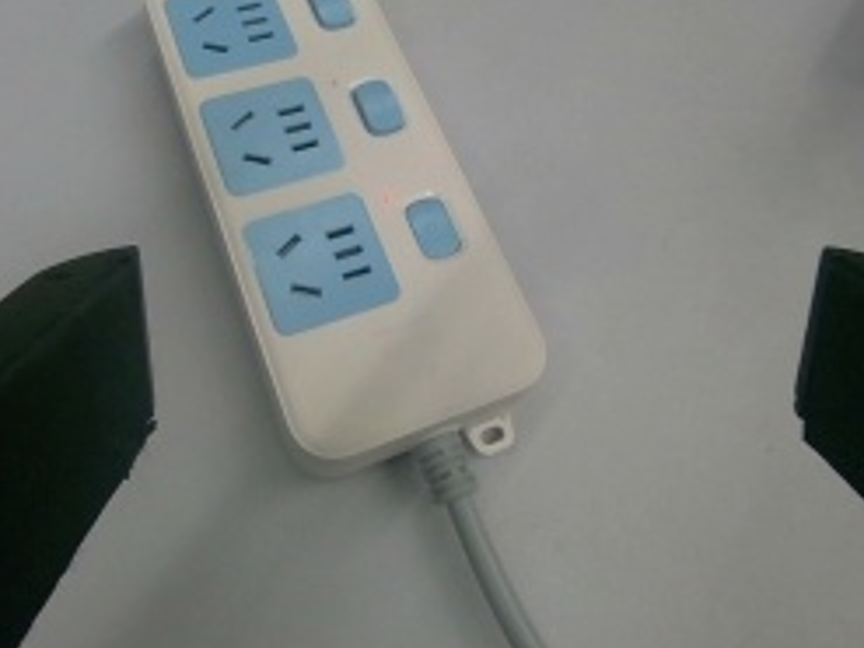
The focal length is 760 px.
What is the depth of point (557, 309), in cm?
23.8
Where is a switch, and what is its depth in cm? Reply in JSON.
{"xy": [428, 229], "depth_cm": 21.3}
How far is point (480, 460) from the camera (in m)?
0.215
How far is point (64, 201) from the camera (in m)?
0.232
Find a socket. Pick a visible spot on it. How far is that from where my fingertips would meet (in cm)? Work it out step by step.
Where the fingertips would meet: at (470, 282), depth ≈ 11.4 cm
Socket: at (313, 246), depth ≈ 20.6 cm
Ahead = object depth - fingertip depth = 20.6 - 11.4 = 9.2 cm
Right of the fingertips ≈ -3.5 cm
Down from the fingertips ≈ -0.3 cm
Straight-line distance = sqrt(ahead^2 + right^2 + down^2) = sqrt(9.2^2 + (-3.5)^2 + (-0.3)^2) = 9.8 cm
